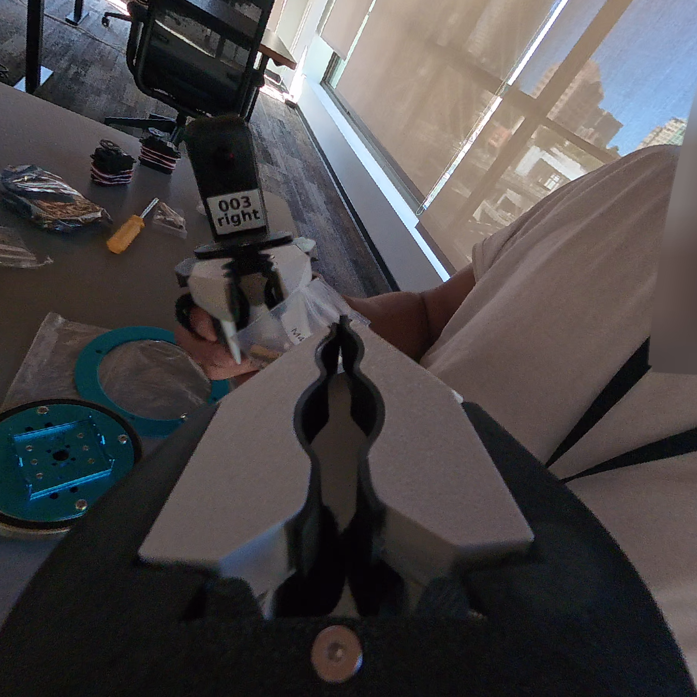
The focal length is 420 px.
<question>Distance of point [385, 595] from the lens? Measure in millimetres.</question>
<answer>Approximately 263 millimetres.</answer>
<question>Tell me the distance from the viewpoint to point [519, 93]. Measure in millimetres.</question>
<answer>2329 millimetres or so.</answer>
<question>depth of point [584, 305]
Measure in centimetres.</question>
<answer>It's 35.1 centimetres away.</answer>
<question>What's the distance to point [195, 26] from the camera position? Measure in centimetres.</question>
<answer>Close to 190.9 centimetres.</answer>
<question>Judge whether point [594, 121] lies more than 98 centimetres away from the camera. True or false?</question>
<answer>true</answer>
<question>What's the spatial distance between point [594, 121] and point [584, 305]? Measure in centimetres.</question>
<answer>Approximately 210.3 centimetres.</answer>
